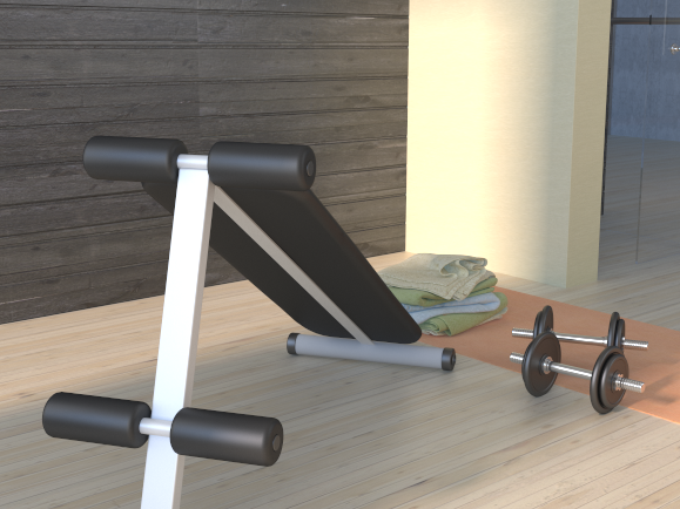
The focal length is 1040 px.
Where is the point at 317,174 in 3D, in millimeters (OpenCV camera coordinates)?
(-88, -323, 4178)

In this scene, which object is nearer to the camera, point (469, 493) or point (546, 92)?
point (469, 493)

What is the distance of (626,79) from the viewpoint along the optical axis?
4.77m

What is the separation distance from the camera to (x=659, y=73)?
4128 millimetres

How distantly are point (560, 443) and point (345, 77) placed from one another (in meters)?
2.17

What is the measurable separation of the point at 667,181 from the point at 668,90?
1.24ft

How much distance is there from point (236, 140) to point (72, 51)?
0.72 meters

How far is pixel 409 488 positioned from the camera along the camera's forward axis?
2.20 metres

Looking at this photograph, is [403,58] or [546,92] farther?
[403,58]

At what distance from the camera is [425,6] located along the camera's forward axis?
4270 mm

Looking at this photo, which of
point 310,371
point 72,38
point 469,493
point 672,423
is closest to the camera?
point 469,493

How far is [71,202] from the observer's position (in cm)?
352

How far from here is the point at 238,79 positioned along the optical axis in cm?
386

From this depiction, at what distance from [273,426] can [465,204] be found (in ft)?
8.53

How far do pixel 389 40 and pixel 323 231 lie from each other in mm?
2364

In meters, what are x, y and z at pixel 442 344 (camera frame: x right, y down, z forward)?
(0.32, 0.28, 3.20)

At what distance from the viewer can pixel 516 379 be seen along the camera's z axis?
9.46 feet

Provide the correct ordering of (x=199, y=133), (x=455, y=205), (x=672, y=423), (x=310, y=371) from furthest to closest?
(x=455, y=205), (x=199, y=133), (x=310, y=371), (x=672, y=423)

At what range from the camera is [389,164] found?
4416mm

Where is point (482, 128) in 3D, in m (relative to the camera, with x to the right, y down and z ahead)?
(0.57, -0.50, 4.12)

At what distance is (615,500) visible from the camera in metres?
2.14

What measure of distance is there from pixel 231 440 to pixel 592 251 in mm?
2517

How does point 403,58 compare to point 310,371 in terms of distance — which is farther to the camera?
point 403,58
